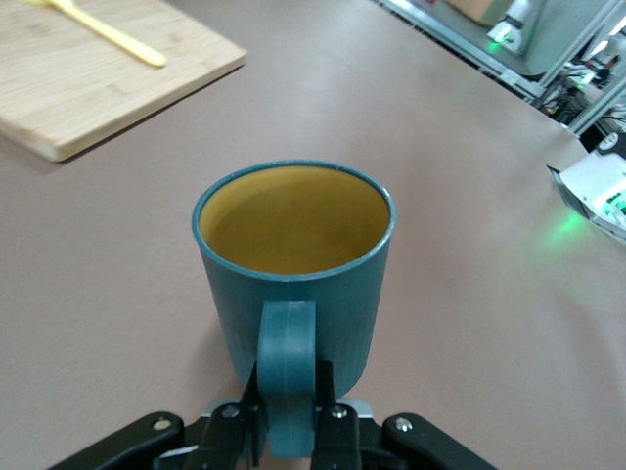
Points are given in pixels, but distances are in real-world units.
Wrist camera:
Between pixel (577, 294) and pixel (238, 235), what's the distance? around 520 mm
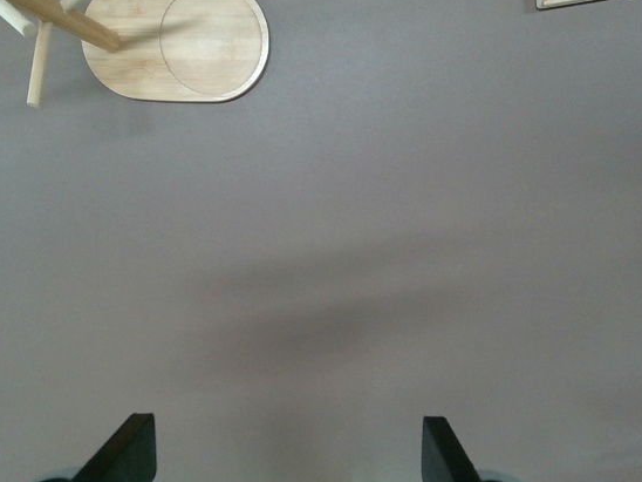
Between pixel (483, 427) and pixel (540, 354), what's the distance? around 133 mm
